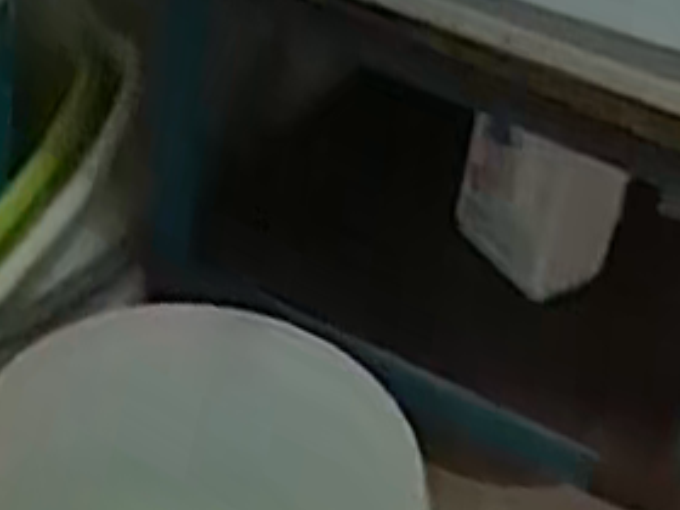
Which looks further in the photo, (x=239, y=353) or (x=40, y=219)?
(x=40, y=219)

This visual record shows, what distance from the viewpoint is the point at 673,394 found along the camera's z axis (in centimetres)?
142.8

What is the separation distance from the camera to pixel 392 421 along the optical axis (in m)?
1.063

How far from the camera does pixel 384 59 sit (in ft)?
3.113

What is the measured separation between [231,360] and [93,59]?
32.3 centimetres

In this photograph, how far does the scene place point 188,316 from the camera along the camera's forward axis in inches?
42.49

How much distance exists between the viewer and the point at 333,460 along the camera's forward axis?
44.39 inches

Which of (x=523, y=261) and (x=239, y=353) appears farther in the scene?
(x=523, y=261)

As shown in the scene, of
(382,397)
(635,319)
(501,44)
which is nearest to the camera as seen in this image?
(501,44)

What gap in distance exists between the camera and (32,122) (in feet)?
4.587

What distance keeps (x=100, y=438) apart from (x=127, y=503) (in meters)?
0.066

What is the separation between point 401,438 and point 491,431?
0.068m

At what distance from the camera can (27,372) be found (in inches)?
47.23

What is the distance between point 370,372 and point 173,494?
25.7 centimetres

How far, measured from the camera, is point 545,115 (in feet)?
3.024

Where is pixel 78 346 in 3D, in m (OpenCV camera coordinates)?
(-0.184, 0.064, 1.156)

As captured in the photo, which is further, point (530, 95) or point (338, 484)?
point (338, 484)

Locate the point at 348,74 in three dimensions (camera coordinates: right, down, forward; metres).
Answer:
(0.005, -0.109, 0.991)

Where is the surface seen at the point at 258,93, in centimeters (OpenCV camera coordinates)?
(-5.3, -10.5, 107.6)

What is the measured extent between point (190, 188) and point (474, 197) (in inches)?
8.35

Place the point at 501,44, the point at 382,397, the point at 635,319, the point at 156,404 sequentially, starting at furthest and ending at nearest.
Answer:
the point at 635,319, the point at 156,404, the point at 382,397, the point at 501,44

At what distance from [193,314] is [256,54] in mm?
175

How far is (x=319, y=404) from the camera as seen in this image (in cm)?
108.2
